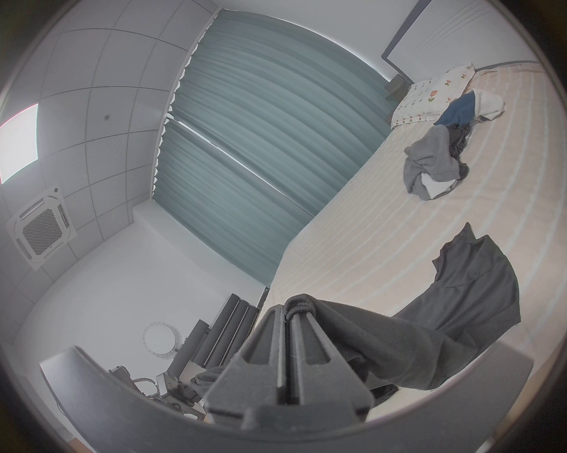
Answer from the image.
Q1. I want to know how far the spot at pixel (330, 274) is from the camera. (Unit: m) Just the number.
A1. 0.62

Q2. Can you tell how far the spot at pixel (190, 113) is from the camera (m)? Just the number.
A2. 1.54

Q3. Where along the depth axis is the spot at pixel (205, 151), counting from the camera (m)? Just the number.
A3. 1.76

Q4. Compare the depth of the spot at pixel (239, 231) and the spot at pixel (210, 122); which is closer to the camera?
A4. spot at pixel (210, 122)

